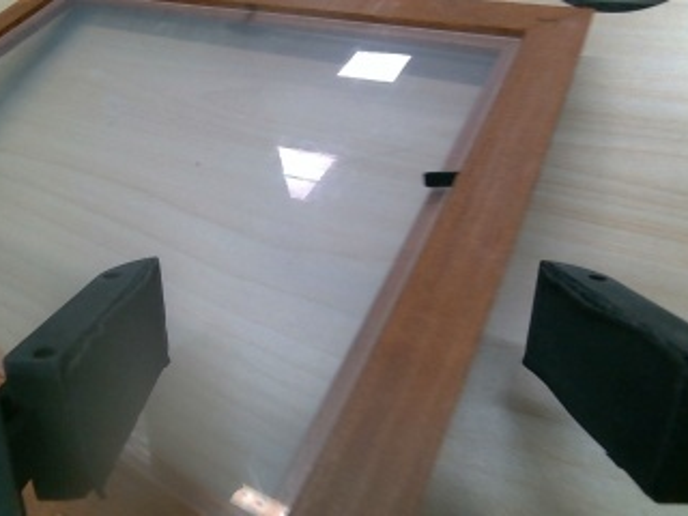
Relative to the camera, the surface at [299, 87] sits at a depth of 0.185 meters.
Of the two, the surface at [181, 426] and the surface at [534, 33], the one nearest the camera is the surface at [181, 426].
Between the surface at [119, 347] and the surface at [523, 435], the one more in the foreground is the surface at [119, 347].
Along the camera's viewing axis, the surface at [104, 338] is 0.070 meters out.
